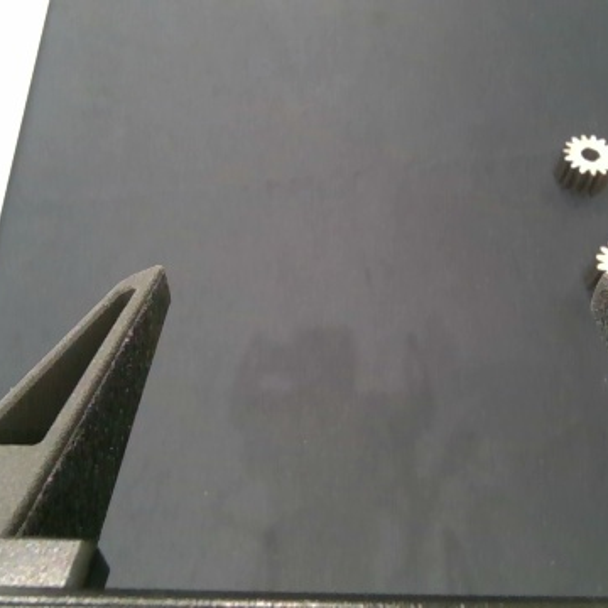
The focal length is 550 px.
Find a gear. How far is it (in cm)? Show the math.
Location: (590, 154)
Endpoints: (577, 190), (596, 139)
Span in pixels = √((596 − 577)² + (190 − 139)²) = 54 px
Real span ≈ 4.2 cm
Depth = focal length × real span ÷ span in pixels = 550 × 4.2 ÷ 54 = 42.8 cm
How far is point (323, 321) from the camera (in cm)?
39.0
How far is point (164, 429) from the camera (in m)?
0.355
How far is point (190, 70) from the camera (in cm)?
51.5
